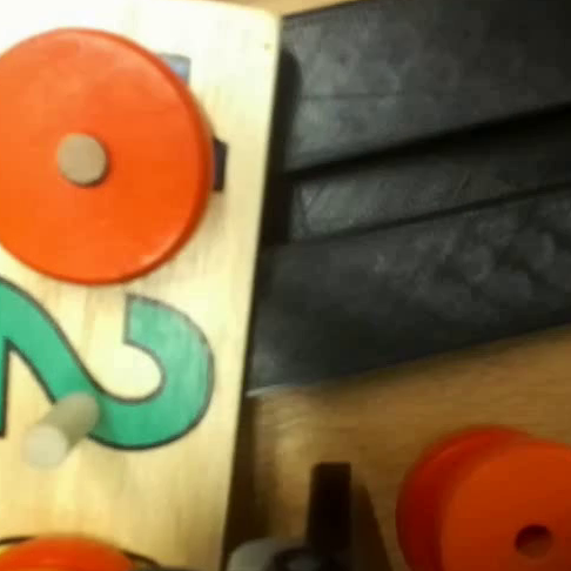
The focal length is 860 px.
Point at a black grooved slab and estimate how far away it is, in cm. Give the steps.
Pixel: (383, 297)
Opposite edges: (464, 212), (493, 340)
Size in pixels = sqrt((493 - 464)**2 + (340 - 212)**2) = 131 px
Physical size ~ 2.4 cm
Depth = focal length * physical size / size in pixels = 860 * 2.4 / 131 = 15.8 cm
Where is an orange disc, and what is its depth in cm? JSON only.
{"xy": [75, 86], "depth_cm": 12.5}
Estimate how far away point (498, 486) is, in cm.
15.3
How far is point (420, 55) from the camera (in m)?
0.150
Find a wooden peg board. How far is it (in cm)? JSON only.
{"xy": [138, 491], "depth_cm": 15.0}
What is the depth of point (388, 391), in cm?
17.5
